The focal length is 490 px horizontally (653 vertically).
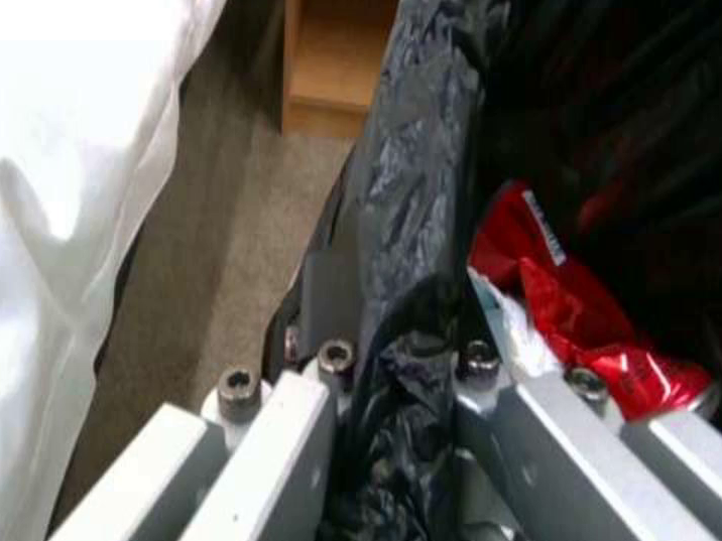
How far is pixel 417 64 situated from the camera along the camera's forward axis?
10.9cm

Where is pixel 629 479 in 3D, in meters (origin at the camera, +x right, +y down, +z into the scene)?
(0.037, 0.022, 0.071)

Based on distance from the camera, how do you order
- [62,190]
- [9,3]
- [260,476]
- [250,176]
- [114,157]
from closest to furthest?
[260,476], [9,3], [62,190], [114,157], [250,176]

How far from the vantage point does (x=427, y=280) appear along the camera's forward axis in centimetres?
9.6

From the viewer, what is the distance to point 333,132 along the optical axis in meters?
0.840

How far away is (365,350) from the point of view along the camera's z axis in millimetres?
96

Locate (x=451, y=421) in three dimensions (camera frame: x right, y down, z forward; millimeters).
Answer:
(17, 21, 96)

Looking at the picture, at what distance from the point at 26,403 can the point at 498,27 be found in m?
0.179

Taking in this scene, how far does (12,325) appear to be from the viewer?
164 millimetres

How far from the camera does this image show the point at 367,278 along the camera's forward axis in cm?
10.0

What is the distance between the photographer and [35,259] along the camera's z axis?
0.175m

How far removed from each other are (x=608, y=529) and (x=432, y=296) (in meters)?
0.040

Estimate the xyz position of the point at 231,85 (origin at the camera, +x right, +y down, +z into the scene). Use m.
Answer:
(-0.232, -0.250, 0.864)

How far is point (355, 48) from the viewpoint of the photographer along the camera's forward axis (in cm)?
85.8

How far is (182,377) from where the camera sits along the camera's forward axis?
0.617 metres

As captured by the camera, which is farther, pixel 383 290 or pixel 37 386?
pixel 37 386

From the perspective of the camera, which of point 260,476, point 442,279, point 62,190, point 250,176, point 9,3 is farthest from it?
point 250,176

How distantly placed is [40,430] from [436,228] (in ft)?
0.577

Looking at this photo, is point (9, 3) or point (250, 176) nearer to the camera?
point (9, 3)

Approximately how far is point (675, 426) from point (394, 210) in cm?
5.5

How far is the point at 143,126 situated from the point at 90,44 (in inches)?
1.71

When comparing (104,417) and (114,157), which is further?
(104,417)

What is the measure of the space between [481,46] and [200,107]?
2.626 ft
